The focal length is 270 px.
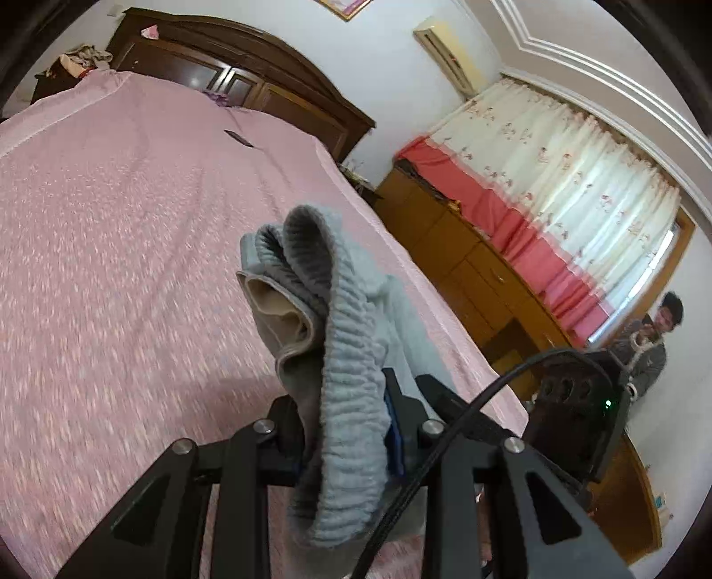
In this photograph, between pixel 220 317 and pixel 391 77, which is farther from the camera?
pixel 391 77

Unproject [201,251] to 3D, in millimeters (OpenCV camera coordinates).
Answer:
(-210, -73, 358)

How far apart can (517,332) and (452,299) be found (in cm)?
60.2

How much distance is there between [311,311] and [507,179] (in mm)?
2634

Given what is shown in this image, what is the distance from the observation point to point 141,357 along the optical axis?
196 mm

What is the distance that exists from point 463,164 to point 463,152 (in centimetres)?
14.8

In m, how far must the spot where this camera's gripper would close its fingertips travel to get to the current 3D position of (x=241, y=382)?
0.175

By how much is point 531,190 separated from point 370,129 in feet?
5.096

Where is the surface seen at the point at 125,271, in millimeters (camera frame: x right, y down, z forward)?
(-256, -36, 241)

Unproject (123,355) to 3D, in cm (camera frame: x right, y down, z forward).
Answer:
(-20.0, 4.9, 18.2)

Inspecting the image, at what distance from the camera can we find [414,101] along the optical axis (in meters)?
2.084

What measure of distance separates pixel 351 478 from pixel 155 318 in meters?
0.262

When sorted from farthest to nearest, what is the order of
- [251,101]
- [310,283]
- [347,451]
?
[251,101] → [310,283] → [347,451]

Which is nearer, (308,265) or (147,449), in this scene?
(308,265)

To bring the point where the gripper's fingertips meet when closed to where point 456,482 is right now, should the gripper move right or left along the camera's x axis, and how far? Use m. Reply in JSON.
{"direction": "right", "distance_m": 0.030}

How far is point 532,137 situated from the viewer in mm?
1771

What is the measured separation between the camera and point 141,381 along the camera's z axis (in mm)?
182

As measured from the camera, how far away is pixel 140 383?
0.589ft

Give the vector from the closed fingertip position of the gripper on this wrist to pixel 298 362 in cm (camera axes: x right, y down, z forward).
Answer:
(-1.7, -1.2, -3.0)

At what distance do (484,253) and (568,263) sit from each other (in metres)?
0.723

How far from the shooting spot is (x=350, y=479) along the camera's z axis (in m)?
0.068

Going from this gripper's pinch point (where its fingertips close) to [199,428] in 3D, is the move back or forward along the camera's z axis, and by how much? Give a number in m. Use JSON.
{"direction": "forward", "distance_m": 0.063}

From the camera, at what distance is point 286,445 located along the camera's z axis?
76mm

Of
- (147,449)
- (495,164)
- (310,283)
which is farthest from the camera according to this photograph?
(495,164)

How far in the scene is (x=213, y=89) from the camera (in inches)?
48.82

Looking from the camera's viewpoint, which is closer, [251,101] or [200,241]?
[200,241]

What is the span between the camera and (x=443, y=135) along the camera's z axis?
2.367m
